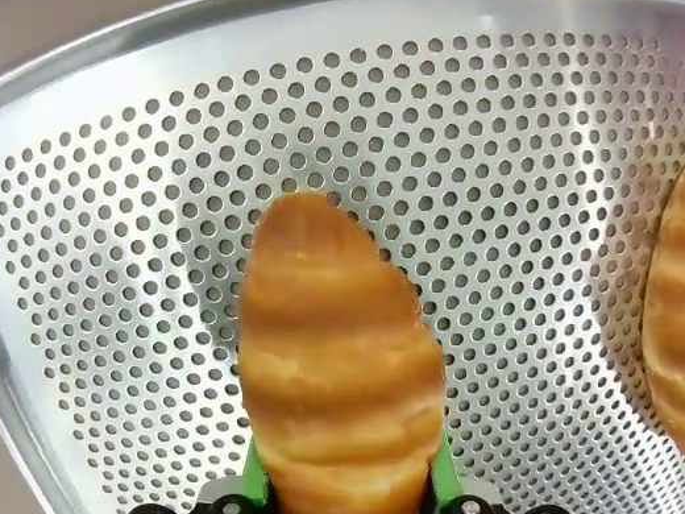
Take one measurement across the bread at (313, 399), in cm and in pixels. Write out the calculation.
Actual size ≈ 5.1 cm
Edge pixels: (243, 399), (443, 399)
Apparent size = 443 − 243 = 200 px
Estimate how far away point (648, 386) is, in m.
0.17
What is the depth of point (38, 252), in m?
0.14
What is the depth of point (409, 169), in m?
0.14
